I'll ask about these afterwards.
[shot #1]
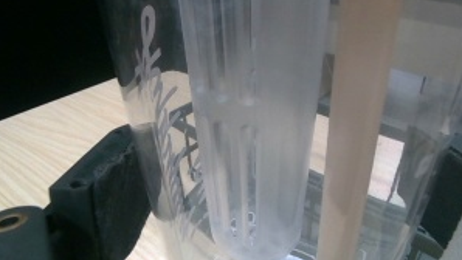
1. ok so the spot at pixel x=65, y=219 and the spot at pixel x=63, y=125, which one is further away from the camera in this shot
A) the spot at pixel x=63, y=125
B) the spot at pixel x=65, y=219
A)
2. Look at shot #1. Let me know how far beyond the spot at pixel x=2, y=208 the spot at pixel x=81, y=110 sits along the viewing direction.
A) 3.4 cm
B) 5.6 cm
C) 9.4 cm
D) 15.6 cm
D)
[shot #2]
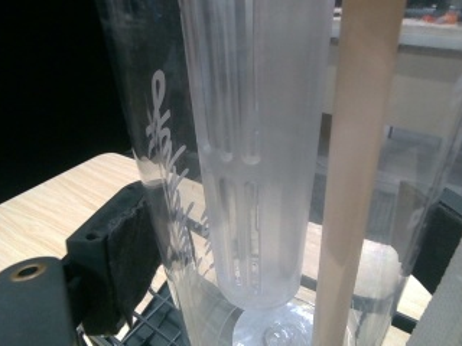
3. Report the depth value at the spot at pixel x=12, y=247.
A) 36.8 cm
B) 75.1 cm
A)
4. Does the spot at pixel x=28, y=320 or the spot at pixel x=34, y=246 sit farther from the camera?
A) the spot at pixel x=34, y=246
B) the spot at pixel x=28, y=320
A)
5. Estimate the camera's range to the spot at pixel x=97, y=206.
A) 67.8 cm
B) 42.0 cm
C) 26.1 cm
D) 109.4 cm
B)
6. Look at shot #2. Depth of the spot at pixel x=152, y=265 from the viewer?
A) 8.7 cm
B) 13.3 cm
A)
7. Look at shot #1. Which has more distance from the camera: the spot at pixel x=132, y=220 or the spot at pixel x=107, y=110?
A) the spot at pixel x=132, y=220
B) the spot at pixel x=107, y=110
B)
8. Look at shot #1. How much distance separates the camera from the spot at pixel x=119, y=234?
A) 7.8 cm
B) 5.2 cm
A)
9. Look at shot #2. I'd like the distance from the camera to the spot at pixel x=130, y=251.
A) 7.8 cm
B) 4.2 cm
A)
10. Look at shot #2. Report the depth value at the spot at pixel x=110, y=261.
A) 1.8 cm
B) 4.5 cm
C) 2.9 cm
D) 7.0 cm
D)
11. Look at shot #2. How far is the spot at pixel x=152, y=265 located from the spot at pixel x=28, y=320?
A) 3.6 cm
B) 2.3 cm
A)
